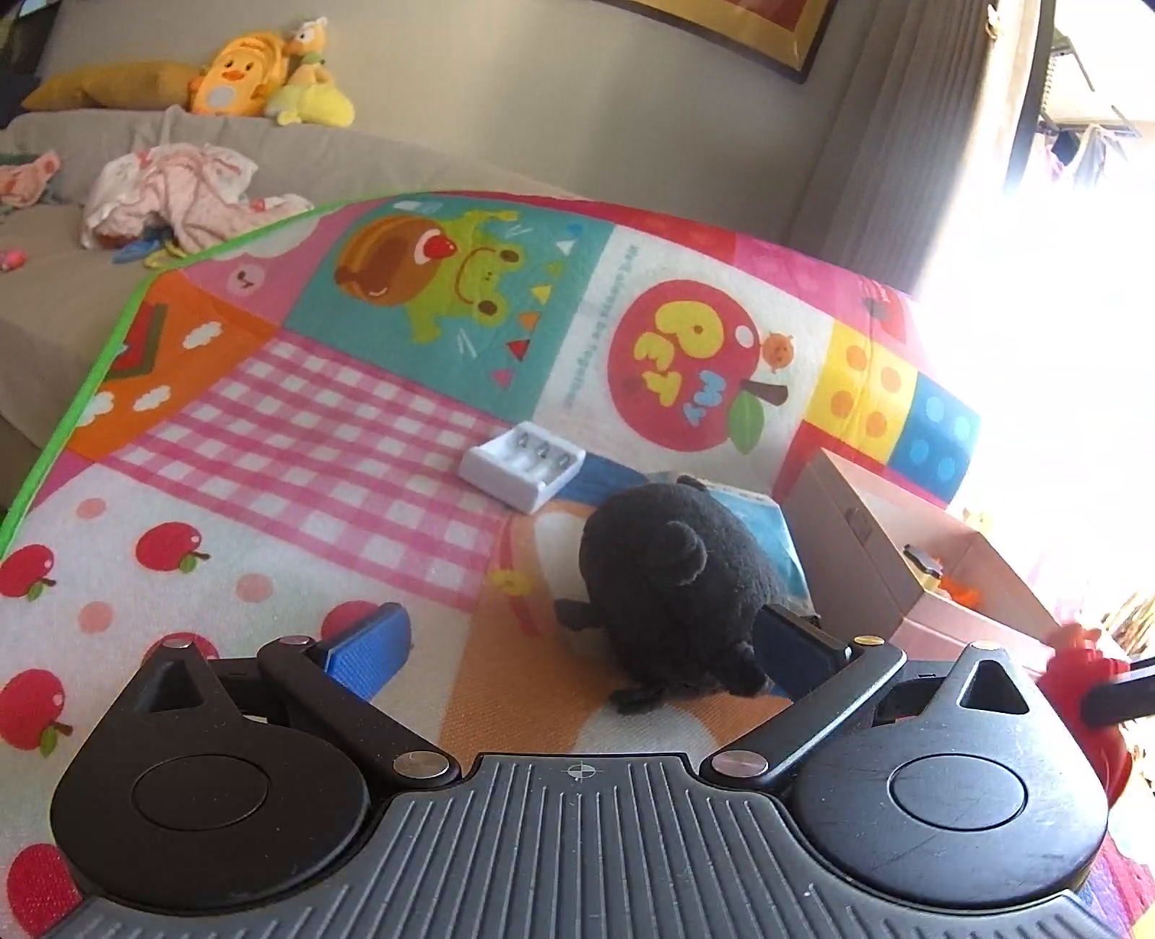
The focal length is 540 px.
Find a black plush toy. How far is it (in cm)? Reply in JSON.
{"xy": [679, 581], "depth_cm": 17.9}
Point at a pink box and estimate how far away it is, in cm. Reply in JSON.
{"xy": [852, 523], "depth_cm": 30.0}
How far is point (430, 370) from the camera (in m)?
0.36
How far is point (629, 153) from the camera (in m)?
1.06
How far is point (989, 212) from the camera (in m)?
0.55
